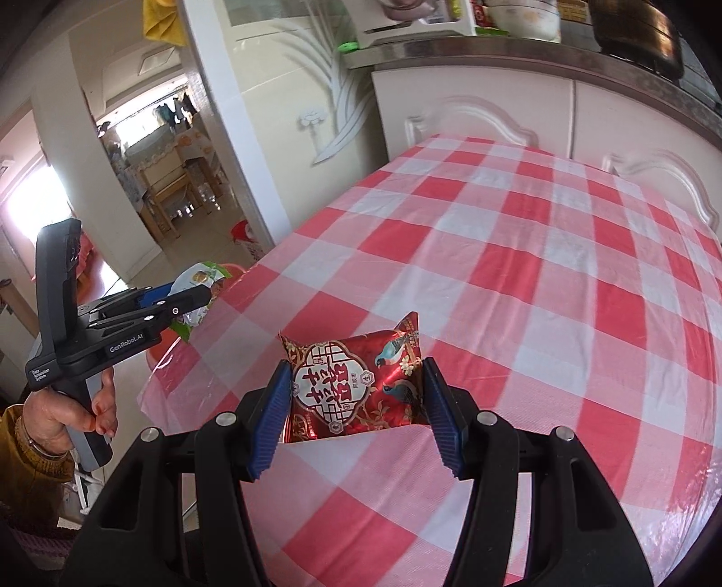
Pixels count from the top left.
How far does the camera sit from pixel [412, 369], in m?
0.110
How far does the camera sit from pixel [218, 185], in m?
2.316
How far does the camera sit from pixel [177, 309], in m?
0.184
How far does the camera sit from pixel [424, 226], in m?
0.264
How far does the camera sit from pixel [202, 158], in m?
2.022
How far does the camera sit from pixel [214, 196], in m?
2.315
